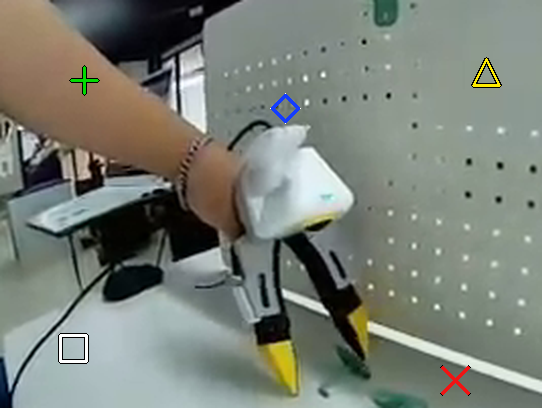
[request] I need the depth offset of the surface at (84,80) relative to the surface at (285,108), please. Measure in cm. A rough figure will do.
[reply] about -16 cm
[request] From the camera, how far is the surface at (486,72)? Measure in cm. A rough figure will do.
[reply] about 27 cm
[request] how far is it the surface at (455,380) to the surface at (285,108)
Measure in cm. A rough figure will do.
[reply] about 32 cm
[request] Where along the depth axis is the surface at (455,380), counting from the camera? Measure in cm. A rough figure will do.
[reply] about 31 cm
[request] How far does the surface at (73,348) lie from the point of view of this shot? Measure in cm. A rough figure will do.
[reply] about 48 cm
